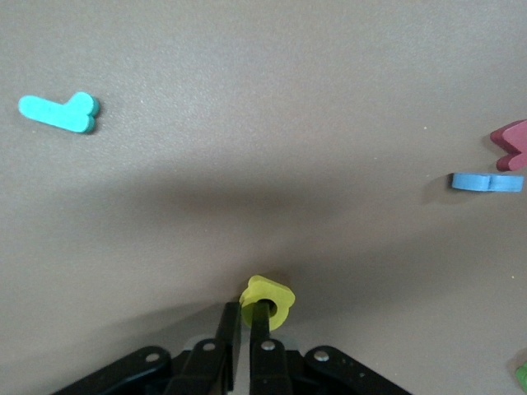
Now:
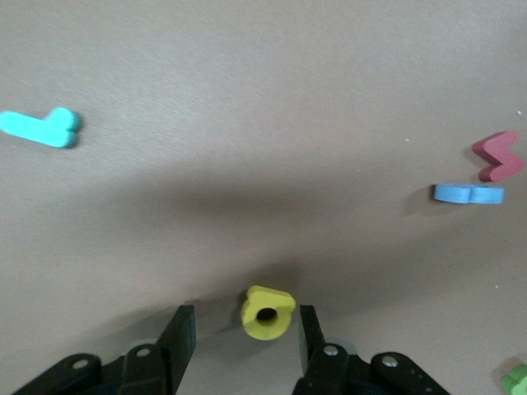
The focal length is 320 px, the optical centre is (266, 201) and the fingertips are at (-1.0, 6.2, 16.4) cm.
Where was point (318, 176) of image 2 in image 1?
[334, 164]
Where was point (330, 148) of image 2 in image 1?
[348, 135]
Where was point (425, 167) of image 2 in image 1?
[443, 155]
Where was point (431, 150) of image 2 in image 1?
[449, 138]
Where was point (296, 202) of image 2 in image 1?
[308, 192]
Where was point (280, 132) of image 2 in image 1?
[299, 119]
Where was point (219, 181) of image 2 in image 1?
[236, 168]
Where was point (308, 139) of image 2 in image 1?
[326, 126]
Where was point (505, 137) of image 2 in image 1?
[524, 125]
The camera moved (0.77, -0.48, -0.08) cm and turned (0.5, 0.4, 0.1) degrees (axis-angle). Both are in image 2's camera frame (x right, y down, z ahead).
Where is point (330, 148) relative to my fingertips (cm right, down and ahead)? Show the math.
In image 1: (348, 135)
Lens distortion: small
With the camera's turn undone = (348, 135) rotated by (-0.5, -0.4, -0.1) degrees = (345, 138)
Parallax in x = 345 − 330 = 15 px
Pixels from centre = 345 − 266 = 79 px
Depth = (focal length × move right − pixels from centre × move ahead) ÷ parallax = (320 × 0.77 − 79 × (-0.08)) ÷ 15 = (246.4 − (-6.32)) ÷ 15 = 252.72 ÷ 15 = 16.8 cm
Right of the camera = (x − centre x) × depth ÷ focal length = (330 − 266) × 16.8 ÷ 320 = 3.4 cm
Down from the camera = (y − centre y) × depth ÷ focal length = (148 − 201) × 16.8 ÷ 320 = -2.8 cm
Offset = (right, down, depth) − fingertips = (3.4, -2.8, 16.8) − (-1.0, 6.2, 16.4) = (4.4, -9.0, 0.4) cm
Would the fingertips close on that exact spot? no
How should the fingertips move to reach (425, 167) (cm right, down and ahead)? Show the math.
In image 1: (443, 155)
Lens distortion: small
With the camera's turn undone = (443, 155) rotated by (-0.5, -0.4, -0.1) degrees = (440, 158)
Parallax in x = 440 − 425 = 15 px
Pixels from centre = 440 − 266 = 174 px
Depth = (focal length × move right − pixels from centre × move ahead) ÷ parallax = (320 × 0.77 − 174 × (-0.08)) ÷ 15 = (246.4 − (-13.92)) ÷ 15 = 260.32 ÷ 15 = 17.4 cm
Right of the camera = (x − centre x) × depth ÷ focal length = (425 − 266) × 17.4 ÷ 320 = 8.6 cm
Down from the camera = (y − centre y) × depth ÷ focal length = (167 − 201) × 17.4 ÷ 320 = -1.8 cm
Offset = (right, down, depth) − fingertips = (8.6, -1.8, 17.4) − (-1.0, 6.2, 16.4) = (9.6, -8.0, 1.0) cm
Would the fingertips close on that exact spot? no
